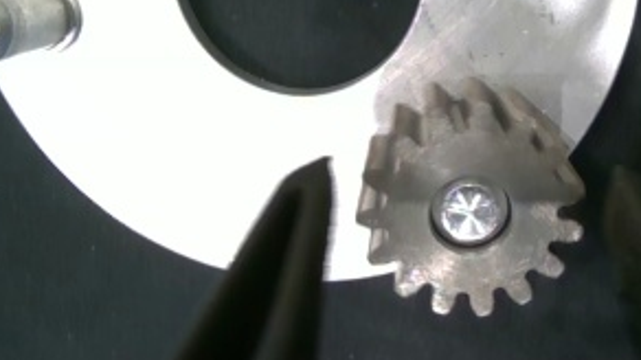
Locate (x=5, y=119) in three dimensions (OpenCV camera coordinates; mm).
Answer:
(-69, -13, 169)

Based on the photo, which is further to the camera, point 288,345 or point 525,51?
point 525,51

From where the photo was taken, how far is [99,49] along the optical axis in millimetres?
156

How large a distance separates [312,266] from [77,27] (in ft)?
0.274

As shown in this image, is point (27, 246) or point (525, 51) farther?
point (27, 246)

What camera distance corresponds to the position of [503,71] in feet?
0.482

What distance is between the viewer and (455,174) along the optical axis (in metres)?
0.116

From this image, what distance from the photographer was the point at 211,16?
0.155m

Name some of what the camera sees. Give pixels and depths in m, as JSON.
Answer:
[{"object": "bare carrier pin", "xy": [1, 18], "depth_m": 0.131}, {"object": "white disc", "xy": [126, 141], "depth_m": 0.162}, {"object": "planetary gear", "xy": [468, 216], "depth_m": 0.118}]

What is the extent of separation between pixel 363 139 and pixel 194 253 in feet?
0.158

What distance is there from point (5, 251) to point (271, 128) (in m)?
0.074

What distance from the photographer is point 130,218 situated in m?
0.168

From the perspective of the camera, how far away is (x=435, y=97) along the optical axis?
0.458 ft

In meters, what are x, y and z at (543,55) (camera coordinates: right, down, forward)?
(0.046, -0.026, 0.145)

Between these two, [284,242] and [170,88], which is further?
[170,88]

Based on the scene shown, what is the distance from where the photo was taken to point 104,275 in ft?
0.584

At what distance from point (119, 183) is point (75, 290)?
0.034 m

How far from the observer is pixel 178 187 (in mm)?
164
